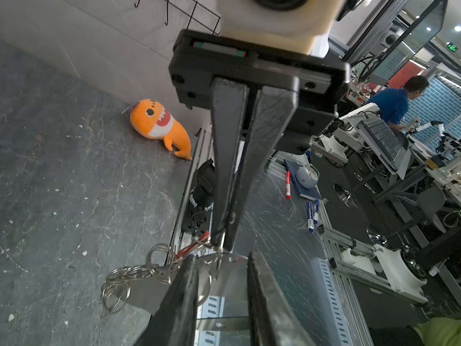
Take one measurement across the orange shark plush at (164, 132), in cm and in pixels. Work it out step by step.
True size ~ 22.8 cm
Edges: (135, 104), (191, 158)
Size in pixels = sqrt((191 - 135)**2 + (158 - 104)**2) = 78 px
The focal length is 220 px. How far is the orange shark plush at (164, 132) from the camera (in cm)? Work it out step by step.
Depth = focal length * true size / size in pixels = 220 * 22.8 / 78 = 64.3 cm
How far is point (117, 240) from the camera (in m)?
0.450
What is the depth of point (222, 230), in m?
0.108
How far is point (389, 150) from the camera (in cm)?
59.3
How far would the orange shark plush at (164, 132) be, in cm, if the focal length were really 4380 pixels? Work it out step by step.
Depth = focal length * true size / size in pixels = 4380 * 22.8 / 78 = 1280.3 cm
